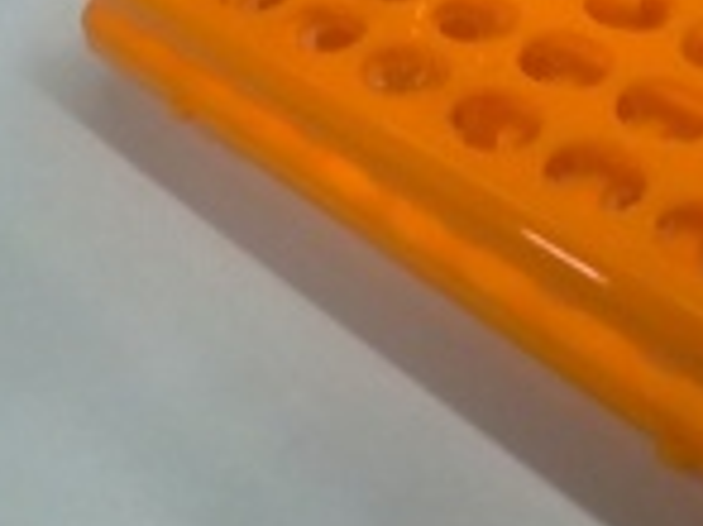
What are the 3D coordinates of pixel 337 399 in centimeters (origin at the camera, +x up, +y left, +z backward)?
(-2.8, 0.4, -22.2)

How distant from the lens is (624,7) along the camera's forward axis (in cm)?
22.6

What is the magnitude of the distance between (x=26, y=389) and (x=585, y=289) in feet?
0.40

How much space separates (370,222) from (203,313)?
0.04 meters

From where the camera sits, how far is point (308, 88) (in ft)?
0.69

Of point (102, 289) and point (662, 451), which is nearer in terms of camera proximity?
point (662, 451)

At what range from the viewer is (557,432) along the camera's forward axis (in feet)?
0.71

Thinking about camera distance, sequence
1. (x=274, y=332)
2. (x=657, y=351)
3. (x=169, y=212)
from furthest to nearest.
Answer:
(x=169, y=212) > (x=274, y=332) > (x=657, y=351)

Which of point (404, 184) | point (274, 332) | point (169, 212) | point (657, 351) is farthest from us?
point (169, 212)

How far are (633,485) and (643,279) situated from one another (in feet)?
0.16

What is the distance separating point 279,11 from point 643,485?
0.12 metres

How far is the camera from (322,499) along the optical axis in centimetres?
20.8

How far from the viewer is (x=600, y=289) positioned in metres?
0.18

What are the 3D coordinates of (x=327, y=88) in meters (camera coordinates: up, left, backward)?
(0.036, 0.005, -0.209)

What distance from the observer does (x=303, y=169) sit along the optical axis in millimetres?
229

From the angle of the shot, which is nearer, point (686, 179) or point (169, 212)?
point (686, 179)

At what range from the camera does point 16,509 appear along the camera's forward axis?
208mm

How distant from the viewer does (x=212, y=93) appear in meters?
0.24

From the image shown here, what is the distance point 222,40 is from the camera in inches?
8.80

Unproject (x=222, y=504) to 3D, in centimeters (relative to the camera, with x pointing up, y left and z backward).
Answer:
(-4.7, 2.6, -20.8)

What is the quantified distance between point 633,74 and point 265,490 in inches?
4.29

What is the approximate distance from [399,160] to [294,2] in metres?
0.05

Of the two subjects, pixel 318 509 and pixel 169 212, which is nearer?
pixel 318 509
